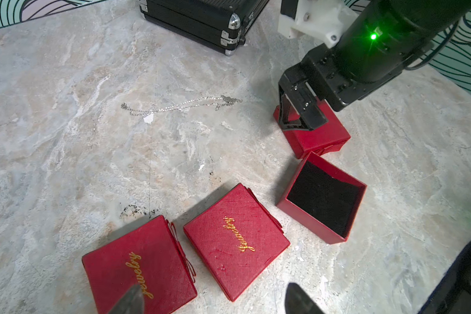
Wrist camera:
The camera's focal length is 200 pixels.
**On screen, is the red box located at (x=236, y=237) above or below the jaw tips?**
above

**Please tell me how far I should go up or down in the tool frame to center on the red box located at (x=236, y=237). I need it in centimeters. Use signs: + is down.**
6.8

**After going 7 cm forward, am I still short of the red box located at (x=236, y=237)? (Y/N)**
Y

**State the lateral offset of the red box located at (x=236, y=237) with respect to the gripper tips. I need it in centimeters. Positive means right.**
2.5

